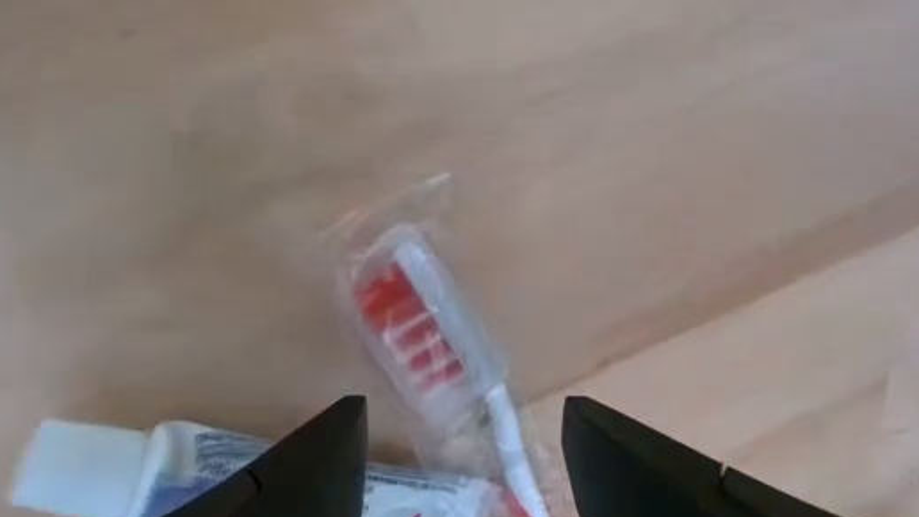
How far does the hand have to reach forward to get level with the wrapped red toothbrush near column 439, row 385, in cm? The wrapped red toothbrush near column 439, row 385: 1.4 cm.
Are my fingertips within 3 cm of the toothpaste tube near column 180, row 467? No.
